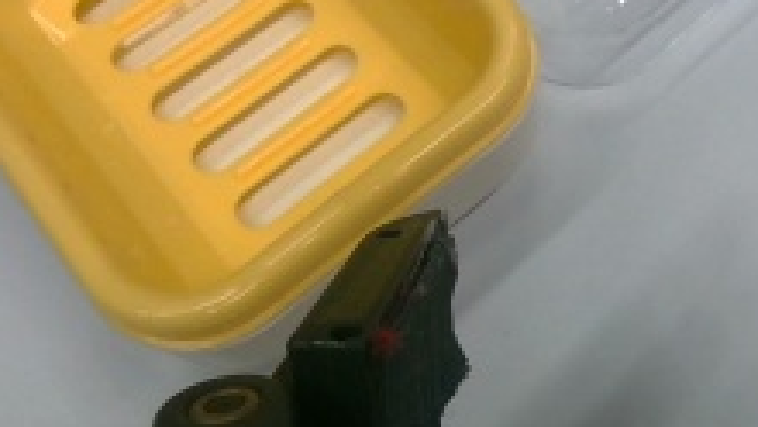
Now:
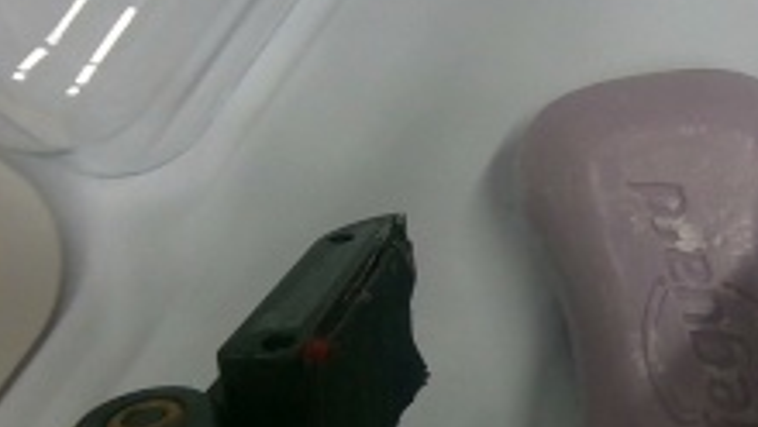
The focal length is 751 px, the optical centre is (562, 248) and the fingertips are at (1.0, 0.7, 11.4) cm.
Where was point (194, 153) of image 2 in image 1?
[638, 80]
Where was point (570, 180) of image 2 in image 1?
out of view
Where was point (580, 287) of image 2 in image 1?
out of view
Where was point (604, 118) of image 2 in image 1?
out of view
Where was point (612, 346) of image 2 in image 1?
out of view
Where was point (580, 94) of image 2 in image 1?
out of view
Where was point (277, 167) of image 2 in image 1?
[706, 103]
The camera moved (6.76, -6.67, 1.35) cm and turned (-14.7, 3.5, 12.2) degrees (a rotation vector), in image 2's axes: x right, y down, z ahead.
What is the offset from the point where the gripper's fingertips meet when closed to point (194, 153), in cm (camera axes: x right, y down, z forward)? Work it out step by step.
Match in image 1: (638, 80)
Lens distortion: small
Without the rotation = (638, 80) rotated by (14.7, -3.5, -12.2) degrees = (535, -146)
Shift in x = 535 − 194 = 341 px
Pixels from centre = 535 − 562 = -27 px
Depth = (focal length × move right − pixels from centre × move ahead) ÷ shift = (751 × 6.76 − (-27) × 1.35) ÷ 341 = (5076.76 − (-36.45)) ÷ 341 = 5113.21 ÷ 341 = 15.0 cm
Right of the camera = (x − centre x) × depth ÷ focal length = (194 − 562) × 15.0 ÷ 751 = -7.4 cm
Down from the camera = (y − centre y) × depth ÷ focal length = (153 − 248) × 15.0 ÷ 751 = -1.9 cm
Offset = (right, down, depth) − fingertips = (-7.4, -1.9, 15.0) − (1.0, 0.7, 11.4) = (-8.4, -2.6, 3.6) cm
Between the fingers? no
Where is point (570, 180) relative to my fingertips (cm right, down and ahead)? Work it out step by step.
Match in image 1: out of view, so can't triangulate
Depth by eye ≈ 12.0 cm
Right of the camera = (x − centre x) × depth ÷ focal length = (570 − 562) × 12.0 ÷ 751 = 0.1 cm
Down from the camera = (y − centre y) × depth ÷ focal length = (180 − 248) × 12.0 ÷ 751 = -1.1 cm
Offset = (right, down, depth) − fingertips = (0.1, -1.1, 12.0) − (1.0, 0.7, 11.4) = (-0.9, -1.8, 0.6) cm
Between the fingers? maybe
